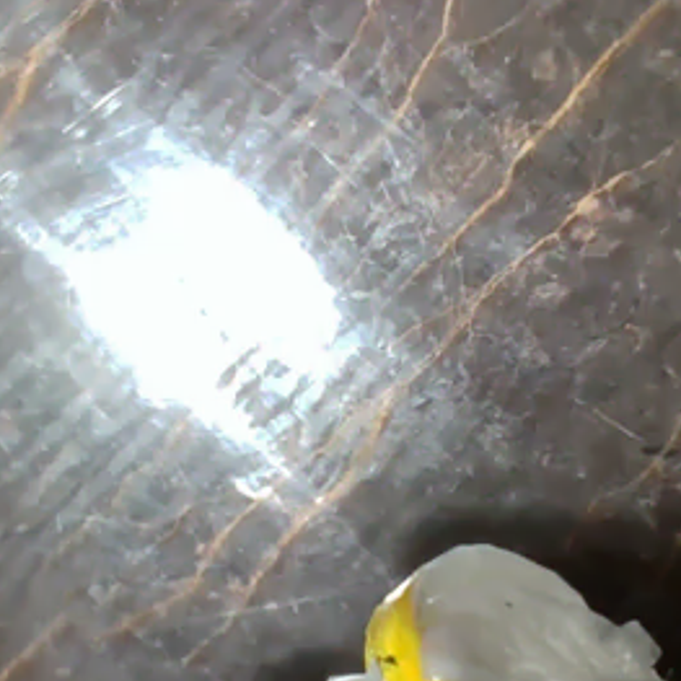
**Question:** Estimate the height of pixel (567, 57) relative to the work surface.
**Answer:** It's 0.0 cm up.

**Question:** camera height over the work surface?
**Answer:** It's 35.9 cm up.

